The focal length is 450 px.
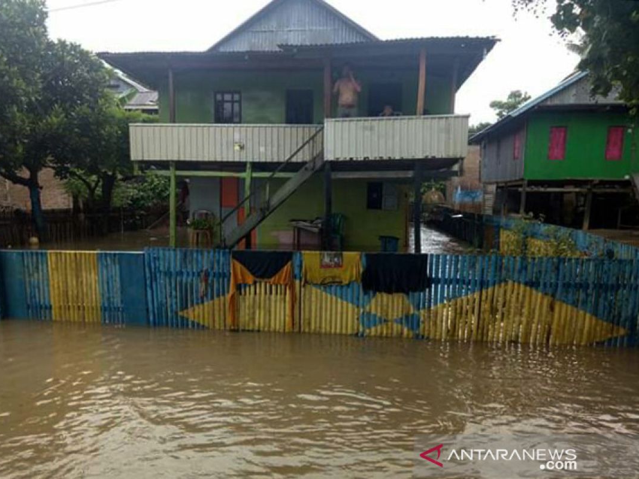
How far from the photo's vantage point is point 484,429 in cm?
476

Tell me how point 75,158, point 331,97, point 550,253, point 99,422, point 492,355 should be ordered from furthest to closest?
point 75,158 → point 331,97 → point 550,253 → point 492,355 → point 99,422

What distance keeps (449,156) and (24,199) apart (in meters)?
25.6

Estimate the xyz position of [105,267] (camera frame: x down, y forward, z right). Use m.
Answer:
(0.51, 7.90, -3.81)

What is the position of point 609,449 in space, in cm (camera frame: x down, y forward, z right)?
(201, 439, 277)

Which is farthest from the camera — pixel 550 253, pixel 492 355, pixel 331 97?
pixel 331 97

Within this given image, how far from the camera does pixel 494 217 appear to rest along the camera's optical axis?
666 inches

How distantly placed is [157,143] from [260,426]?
10.5 m

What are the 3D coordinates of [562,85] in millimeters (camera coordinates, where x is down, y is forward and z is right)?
(-6081, 18138, 9610)

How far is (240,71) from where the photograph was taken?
49.6 ft

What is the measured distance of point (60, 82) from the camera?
1676 centimetres

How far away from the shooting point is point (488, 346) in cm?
721

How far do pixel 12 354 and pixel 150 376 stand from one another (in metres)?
2.46

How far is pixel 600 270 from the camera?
7.03 metres

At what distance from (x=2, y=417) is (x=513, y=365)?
6.47 m

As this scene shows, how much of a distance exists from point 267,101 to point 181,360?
1093 cm

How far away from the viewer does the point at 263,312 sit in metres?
7.75

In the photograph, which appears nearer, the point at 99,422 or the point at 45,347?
the point at 99,422

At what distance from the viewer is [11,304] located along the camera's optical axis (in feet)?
26.8

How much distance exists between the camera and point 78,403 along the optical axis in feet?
17.1

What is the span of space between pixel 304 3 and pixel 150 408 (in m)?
17.1

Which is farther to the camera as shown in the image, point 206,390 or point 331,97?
point 331,97

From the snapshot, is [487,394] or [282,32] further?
[282,32]
